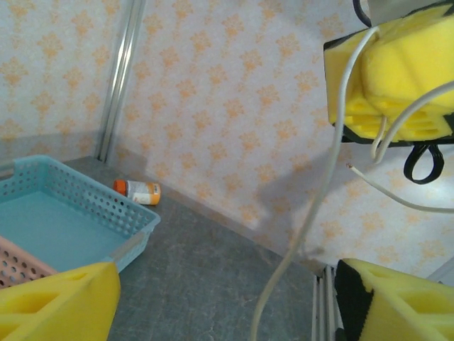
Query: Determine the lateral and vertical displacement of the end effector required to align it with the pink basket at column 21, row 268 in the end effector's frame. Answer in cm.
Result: left by 25.4 cm; down by 18.5 cm
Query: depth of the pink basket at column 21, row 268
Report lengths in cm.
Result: 34.2 cm
